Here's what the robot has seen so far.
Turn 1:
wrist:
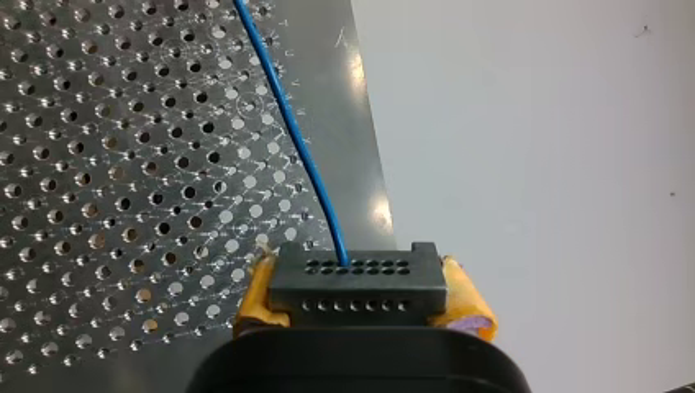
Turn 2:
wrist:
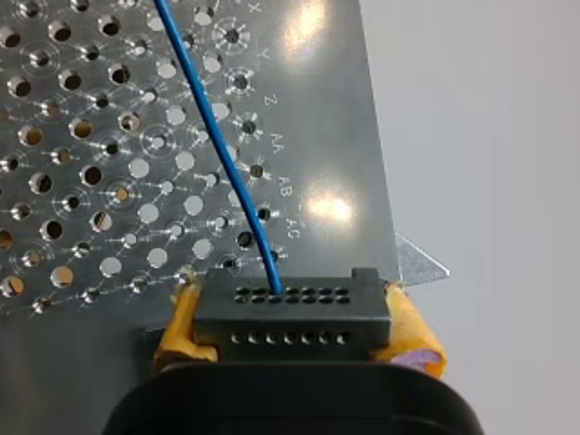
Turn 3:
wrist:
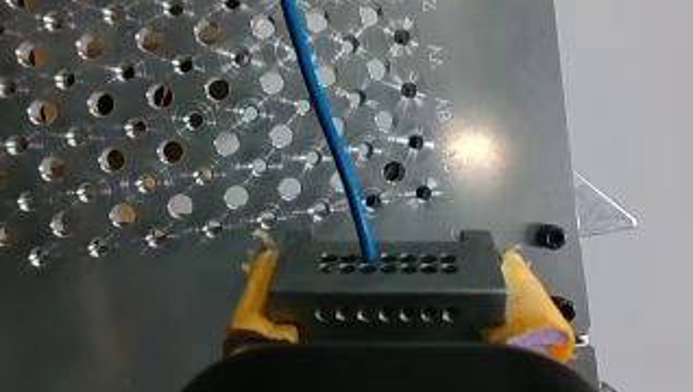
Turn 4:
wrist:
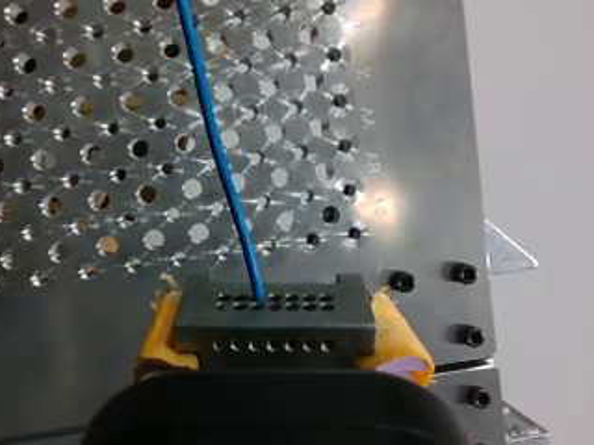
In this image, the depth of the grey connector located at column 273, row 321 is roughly 11 cm.
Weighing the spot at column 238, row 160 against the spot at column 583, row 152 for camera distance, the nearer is the spot at column 238, row 160.
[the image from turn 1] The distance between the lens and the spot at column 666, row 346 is 43 cm.
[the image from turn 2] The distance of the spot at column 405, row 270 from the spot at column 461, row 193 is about 5 cm.
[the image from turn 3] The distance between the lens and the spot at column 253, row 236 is 25 cm.
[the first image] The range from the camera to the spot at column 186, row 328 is 32 cm.
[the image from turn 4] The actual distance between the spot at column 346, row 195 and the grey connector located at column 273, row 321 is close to 15 cm.
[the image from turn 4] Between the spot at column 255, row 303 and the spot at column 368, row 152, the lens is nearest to the spot at column 255, row 303.
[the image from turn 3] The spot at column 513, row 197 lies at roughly 26 cm from the camera.
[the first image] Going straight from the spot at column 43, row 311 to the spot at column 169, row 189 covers 11 cm.
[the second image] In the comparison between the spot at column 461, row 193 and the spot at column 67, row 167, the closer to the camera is the spot at column 67, row 167.
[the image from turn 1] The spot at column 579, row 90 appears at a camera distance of 41 cm.
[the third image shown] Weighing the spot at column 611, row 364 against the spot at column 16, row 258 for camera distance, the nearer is the spot at column 16, row 258.
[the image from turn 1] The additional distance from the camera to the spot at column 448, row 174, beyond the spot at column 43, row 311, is 8 cm.
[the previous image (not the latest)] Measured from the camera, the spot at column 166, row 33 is 24 cm away.
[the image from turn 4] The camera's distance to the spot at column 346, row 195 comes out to 26 cm.
